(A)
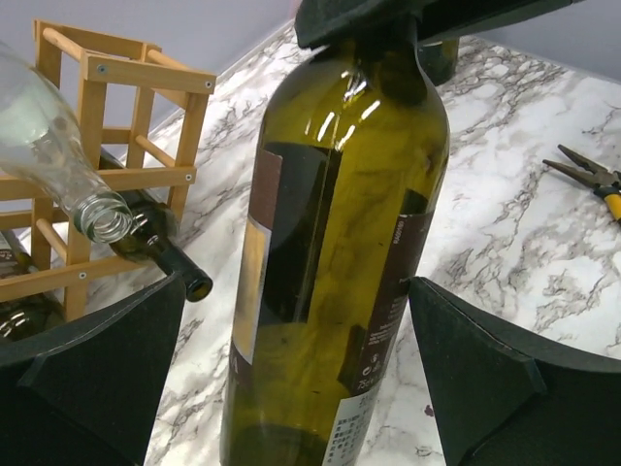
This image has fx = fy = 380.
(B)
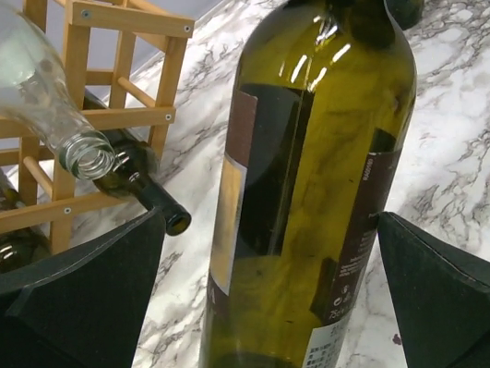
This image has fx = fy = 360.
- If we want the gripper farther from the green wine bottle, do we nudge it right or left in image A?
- right
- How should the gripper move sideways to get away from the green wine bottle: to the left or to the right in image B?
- right
